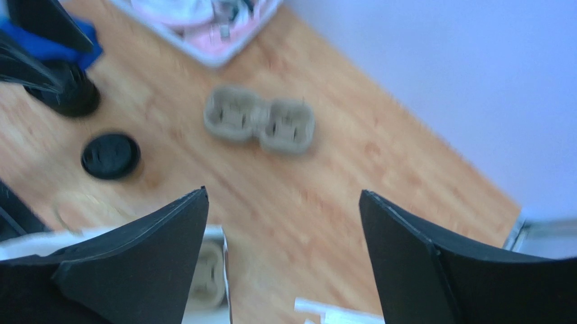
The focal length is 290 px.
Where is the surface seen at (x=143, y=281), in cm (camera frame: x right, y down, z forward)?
(-4.0, 3.5, 8.2)

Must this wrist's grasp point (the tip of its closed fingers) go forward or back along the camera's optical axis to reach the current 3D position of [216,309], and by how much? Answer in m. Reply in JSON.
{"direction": "forward", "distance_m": 0.343}

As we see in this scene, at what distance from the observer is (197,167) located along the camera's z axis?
0.586 metres

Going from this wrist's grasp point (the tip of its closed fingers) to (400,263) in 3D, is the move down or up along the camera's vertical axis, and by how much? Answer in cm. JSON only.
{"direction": "down", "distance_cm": 1.7}

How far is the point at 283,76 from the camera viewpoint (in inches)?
26.85

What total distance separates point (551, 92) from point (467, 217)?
306 mm

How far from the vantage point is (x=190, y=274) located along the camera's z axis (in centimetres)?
12.1

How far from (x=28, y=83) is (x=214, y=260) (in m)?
0.359

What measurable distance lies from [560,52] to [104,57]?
2.689ft

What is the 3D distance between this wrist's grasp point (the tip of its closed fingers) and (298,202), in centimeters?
45.7

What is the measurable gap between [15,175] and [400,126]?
79.8cm

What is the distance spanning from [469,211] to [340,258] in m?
0.336

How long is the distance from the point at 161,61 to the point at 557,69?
0.724 metres

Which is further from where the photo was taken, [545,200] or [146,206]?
[545,200]

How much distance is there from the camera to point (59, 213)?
0.518 meters

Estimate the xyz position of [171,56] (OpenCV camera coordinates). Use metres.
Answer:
(-0.253, -0.235, 0.647)

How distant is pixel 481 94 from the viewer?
0.558 m

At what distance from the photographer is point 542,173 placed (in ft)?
1.945

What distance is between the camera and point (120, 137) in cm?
47.6

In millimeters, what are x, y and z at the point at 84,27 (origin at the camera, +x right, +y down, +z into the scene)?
(-419, -280, 603)

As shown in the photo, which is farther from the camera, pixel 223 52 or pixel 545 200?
pixel 545 200

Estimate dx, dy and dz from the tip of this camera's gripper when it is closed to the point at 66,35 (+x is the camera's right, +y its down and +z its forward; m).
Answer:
(-0.233, -0.152, 0.159)

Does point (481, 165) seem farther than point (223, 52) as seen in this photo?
Yes

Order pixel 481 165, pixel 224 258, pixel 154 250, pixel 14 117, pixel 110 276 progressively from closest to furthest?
pixel 110 276
pixel 154 250
pixel 224 258
pixel 14 117
pixel 481 165

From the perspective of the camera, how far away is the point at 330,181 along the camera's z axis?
62.6cm

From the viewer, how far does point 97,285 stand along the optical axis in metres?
0.063

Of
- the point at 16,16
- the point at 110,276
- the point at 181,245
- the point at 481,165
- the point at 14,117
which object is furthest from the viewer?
the point at 481,165
